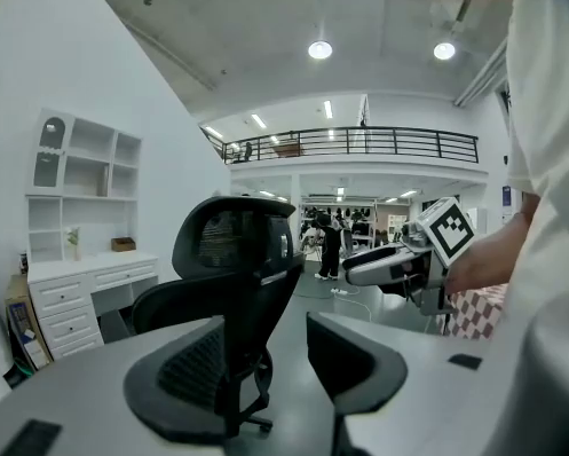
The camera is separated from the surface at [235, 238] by 33.2cm.
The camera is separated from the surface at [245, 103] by 529.3cm.
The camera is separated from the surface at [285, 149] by 513.5cm.
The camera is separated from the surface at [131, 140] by 120.8cm.
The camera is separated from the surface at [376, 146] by 427.0cm.
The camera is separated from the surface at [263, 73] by 429.9cm.
